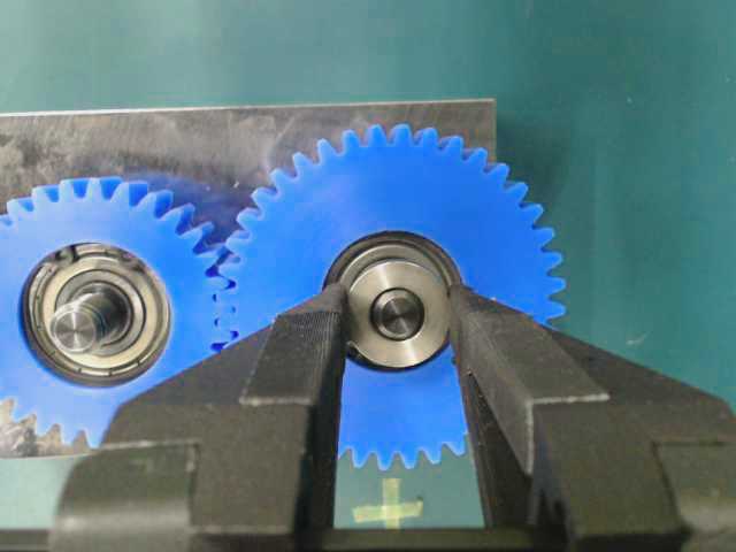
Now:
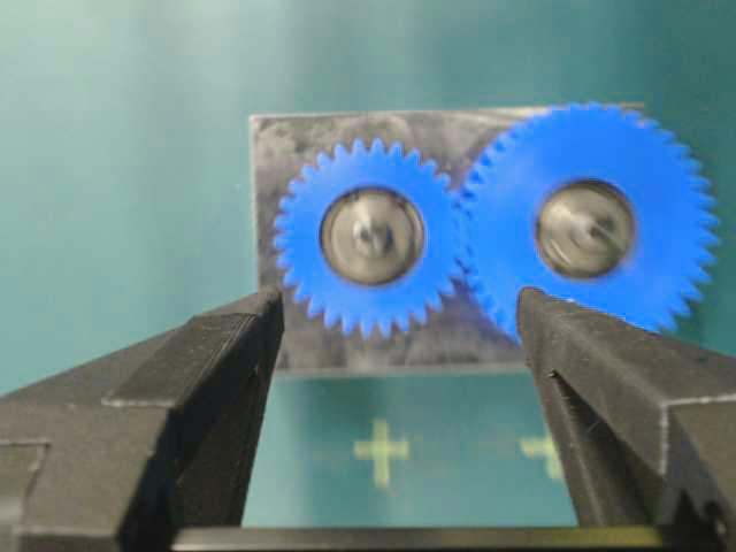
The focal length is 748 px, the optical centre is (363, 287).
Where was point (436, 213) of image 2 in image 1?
[186, 281]
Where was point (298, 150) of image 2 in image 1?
[27, 163]
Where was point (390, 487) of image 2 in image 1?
out of view
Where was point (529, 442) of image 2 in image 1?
[360, 502]
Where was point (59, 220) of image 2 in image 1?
out of view
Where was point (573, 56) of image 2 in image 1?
[415, 24]
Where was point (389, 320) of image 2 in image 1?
hidden
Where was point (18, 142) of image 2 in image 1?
out of view
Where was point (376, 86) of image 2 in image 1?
[151, 62]
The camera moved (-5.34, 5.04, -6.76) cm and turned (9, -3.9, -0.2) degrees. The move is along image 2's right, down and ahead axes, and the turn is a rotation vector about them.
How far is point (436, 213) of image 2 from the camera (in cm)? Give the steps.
In image 1: (186, 281)
Lens distortion: small
Without the rotation = (186, 281) rotated by (-9, 3.9, 0.2) degrees = (237, 398)
Parallax in x = 237 - 436 = -199 px
Pixels from centre = 237 - 363 = -126 px
Depth = (focal length * move right - pixels from centre * move ahead) / parallax = (748 * (-5.34) - (-126) * (-6.76)) / (-199) = (-3994.32 - 851.76) / (-199) = -4846.08 / (-199) = 24.4 cm
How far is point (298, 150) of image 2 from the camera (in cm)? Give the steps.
In image 1: (27, 163)
Lens distortion: small
Without the rotation = (27, 163) rotated by (-9, 3.9, 0.2) degrees = (91, 282)
Parallax in x = 91 - 298 = -207 px
Pixels from centre = 91 - 363 = -272 px
Depth = (focal length * move right - pixels from centre * move ahead) / parallax = (748 * (-5.34) - (-272) * (-6.76)) / (-207) = (-3994.32 - 1838.72) / (-207) = -5833.04 / (-207) = 28.2 cm
